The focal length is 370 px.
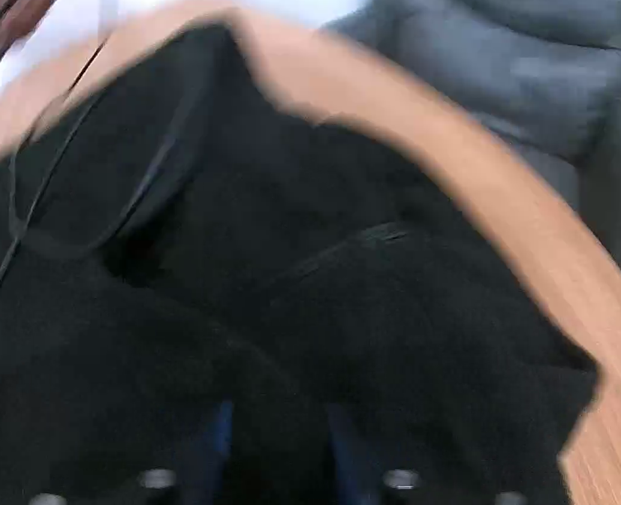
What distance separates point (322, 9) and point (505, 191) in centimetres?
81.6

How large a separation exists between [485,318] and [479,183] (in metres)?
0.093

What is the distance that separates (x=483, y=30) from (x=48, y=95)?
0.797m

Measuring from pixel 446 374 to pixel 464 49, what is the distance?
739mm

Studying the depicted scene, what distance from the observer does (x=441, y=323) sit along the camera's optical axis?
0.494 ft

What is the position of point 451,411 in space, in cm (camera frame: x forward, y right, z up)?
(13.0, 5.8, -6.1)

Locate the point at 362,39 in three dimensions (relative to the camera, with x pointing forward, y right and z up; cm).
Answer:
(66.7, 11.3, 44.4)

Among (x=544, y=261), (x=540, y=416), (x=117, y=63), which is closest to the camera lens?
(x=540, y=416)

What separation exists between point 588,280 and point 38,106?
63.9 centimetres

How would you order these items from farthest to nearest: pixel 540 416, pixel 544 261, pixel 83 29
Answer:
1. pixel 83 29
2. pixel 544 261
3. pixel 540 416

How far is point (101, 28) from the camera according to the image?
2.014 feet

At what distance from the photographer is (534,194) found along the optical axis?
0.647 feet

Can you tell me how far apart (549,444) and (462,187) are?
0.146 meters

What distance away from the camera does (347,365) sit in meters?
0.140

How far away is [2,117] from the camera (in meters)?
0.432

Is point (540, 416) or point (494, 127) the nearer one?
point (540, 416)

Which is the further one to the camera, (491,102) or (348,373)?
(491,102)

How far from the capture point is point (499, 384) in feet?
0.446

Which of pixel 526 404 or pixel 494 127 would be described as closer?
pixel 526 404

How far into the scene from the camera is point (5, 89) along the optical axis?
0.547 metres

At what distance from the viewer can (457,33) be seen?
631 millimetres

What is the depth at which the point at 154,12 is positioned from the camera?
58.1cm

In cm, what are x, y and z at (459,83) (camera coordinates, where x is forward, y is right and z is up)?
(67.2, 31.2, 36.5)
